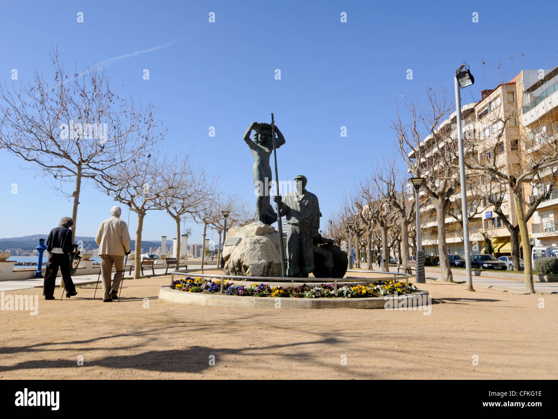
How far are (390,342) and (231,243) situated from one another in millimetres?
6464

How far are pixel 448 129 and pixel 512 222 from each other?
1063 inches

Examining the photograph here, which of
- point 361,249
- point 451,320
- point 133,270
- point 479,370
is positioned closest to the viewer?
point 479,370

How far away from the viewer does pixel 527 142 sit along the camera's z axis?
17.7 metres

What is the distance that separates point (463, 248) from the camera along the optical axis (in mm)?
52299

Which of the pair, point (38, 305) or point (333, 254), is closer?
point (38, 305)

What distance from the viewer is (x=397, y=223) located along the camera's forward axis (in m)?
46.8

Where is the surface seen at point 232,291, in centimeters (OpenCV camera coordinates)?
(-104, 181, 789)

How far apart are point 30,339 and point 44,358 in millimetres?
1074

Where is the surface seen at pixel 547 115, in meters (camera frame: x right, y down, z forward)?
(14.51, -5.07, 19.31)

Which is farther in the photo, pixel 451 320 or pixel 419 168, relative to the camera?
pixel 419 168

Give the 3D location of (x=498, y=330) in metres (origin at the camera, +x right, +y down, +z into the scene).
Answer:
(3.38, 1.86, 5.49)

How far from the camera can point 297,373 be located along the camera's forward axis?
10.9 feet

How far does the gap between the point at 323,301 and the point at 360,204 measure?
2867 centimetres

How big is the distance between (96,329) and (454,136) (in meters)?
20.4

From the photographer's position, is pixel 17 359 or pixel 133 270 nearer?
pixel 17 359

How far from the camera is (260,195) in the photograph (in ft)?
35.1

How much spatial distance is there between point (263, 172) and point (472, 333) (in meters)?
7.12

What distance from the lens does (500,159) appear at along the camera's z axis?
109 ft

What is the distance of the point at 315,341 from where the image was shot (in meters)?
4.52

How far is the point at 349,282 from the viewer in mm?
8339

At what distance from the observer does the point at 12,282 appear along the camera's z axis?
13.9m

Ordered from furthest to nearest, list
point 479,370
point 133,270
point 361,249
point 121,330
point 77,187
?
point 361,249
point 133,270
point 77,187
point 121,330
point 479,370
